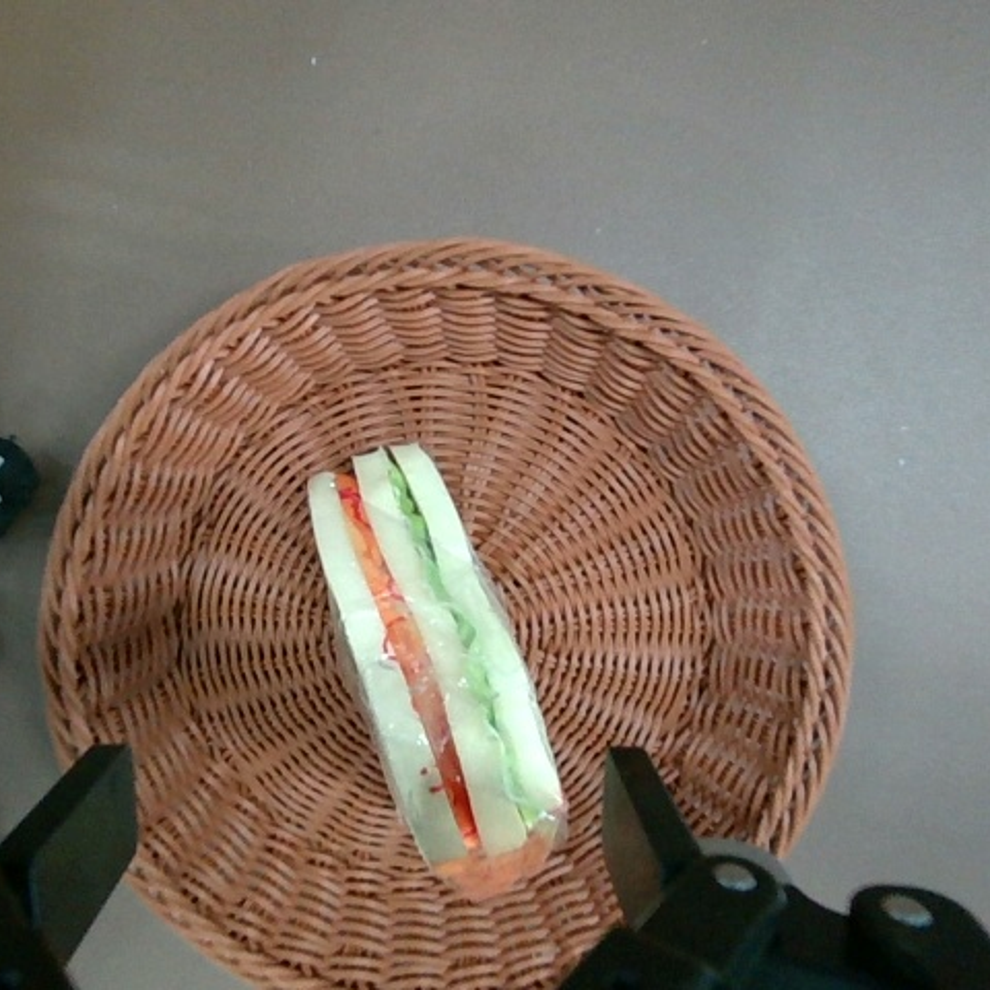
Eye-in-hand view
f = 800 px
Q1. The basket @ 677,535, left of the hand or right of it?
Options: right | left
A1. right

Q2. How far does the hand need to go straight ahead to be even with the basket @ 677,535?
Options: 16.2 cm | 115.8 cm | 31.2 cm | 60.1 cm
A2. 16.2 cm

